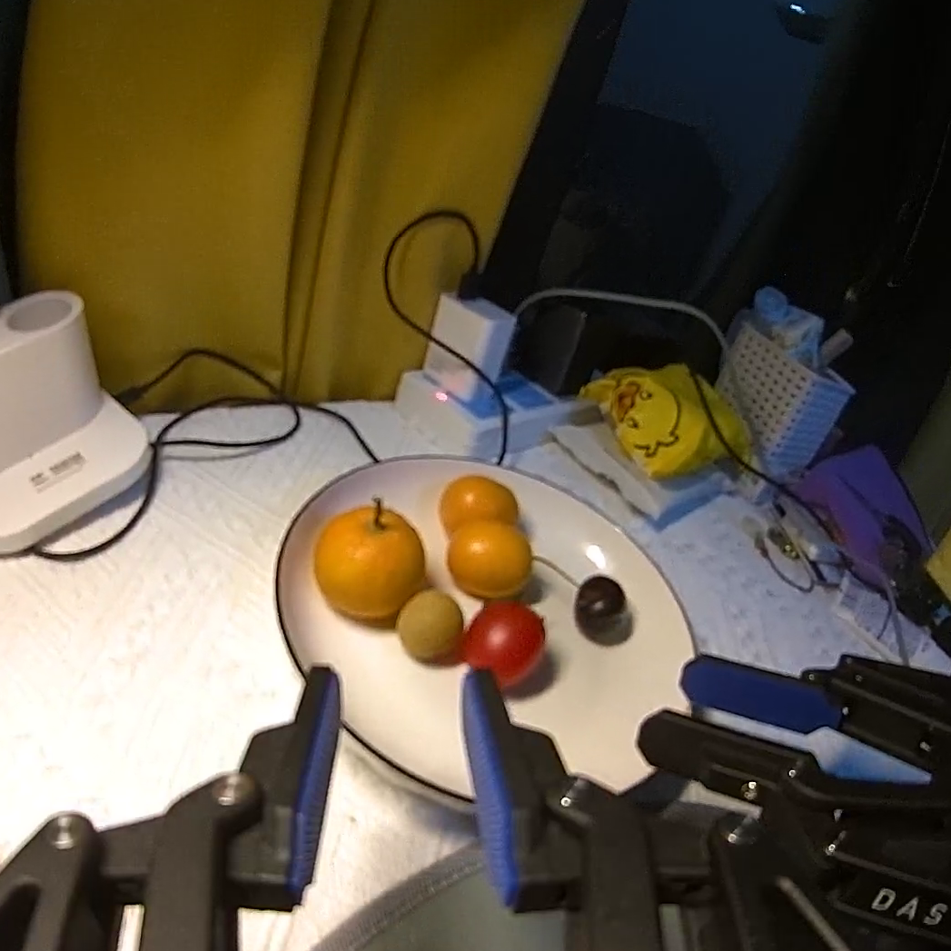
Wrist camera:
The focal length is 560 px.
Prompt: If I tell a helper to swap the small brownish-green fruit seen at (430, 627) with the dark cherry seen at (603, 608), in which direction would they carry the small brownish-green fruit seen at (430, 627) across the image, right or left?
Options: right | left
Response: right

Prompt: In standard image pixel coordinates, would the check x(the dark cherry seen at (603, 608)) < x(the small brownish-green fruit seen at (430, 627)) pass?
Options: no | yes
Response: no

